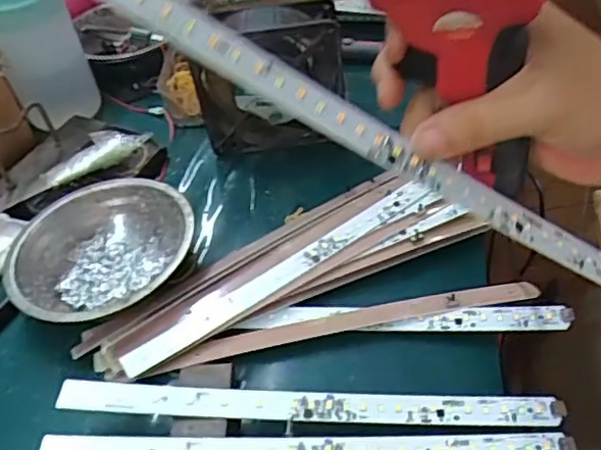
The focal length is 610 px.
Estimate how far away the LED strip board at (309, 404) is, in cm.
35.2
